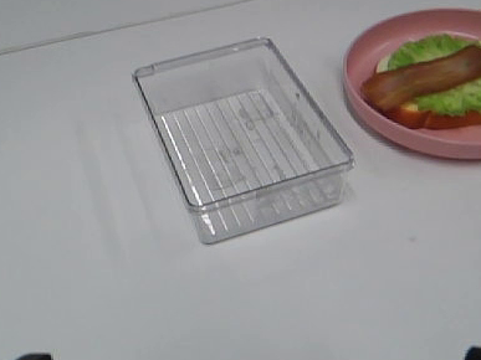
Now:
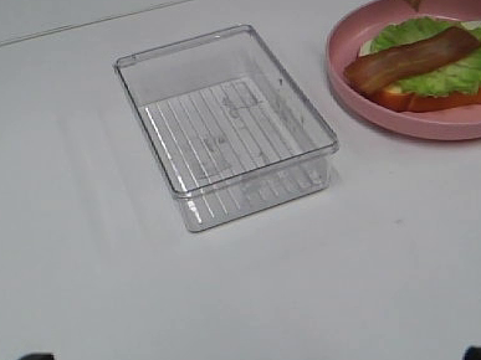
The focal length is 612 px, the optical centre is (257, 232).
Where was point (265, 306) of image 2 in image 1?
[276, 320]
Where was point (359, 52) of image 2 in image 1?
[377, 68]
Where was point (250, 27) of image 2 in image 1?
[269, 41]
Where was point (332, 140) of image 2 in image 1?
[348, 157]
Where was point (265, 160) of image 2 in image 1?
[280, 174]
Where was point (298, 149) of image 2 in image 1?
[313, 164]
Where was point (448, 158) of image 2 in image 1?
[463, 177]
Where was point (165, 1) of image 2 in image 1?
[185, 11]
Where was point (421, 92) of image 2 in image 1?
[438, 110]
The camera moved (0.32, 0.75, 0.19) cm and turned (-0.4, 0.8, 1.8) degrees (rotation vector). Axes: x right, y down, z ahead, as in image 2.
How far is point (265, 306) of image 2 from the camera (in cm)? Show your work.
In image 1: (276, 320)
Lens distortion: small
With the camera's turn undone = (276, 320) rotated by (0.4, -0.8, -1.8) degrees = (270, 315)
Disparity in y = 315 - 306 = 9 px, too small to triangulate
Depth ≈ 42.6 cm
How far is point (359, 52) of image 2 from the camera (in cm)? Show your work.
In image 1: (377, 68)
Lens distortion: small
With the camera's turn undone = (377, 68) rotated by (0.4, -0.8, -1.8) degrees = (363, 60)
Disparity in y = 60 - 52 = 8 px, too small to triangulate
Depth ≈ 58.6 cm
